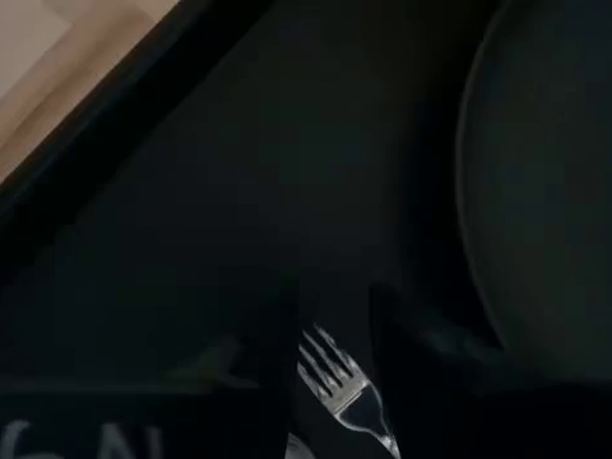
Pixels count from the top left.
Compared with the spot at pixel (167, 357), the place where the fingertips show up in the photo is higher.
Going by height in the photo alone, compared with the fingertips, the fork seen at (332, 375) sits lower.
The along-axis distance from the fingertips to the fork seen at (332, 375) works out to 0.056 m.
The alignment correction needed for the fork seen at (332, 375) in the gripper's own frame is 0.003 m right and 0.067 m down.
